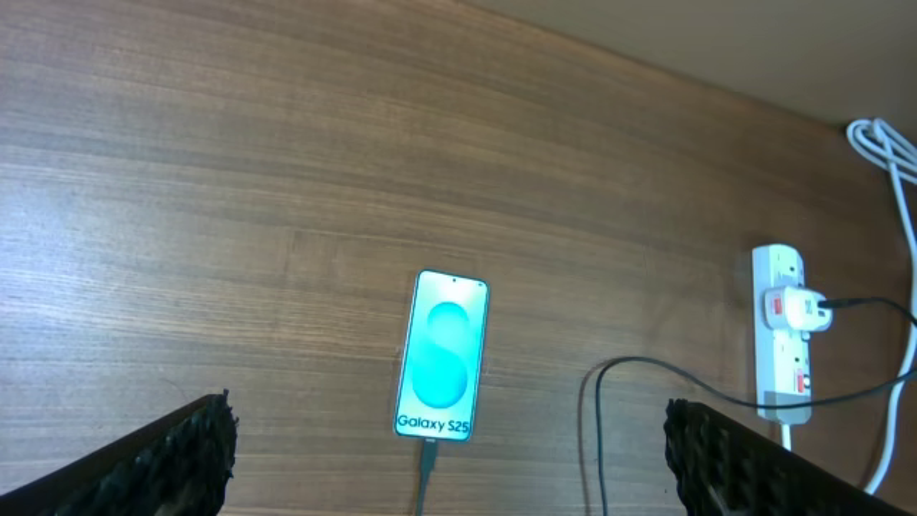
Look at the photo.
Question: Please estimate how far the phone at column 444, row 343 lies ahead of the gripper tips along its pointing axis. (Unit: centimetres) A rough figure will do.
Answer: 28 cm

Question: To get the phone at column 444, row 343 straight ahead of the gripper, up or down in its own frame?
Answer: Down

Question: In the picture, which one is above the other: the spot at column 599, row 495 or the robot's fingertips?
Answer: The robot's fingertips

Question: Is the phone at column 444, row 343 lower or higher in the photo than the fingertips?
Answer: Higher

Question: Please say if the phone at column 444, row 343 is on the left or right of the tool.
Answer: Left

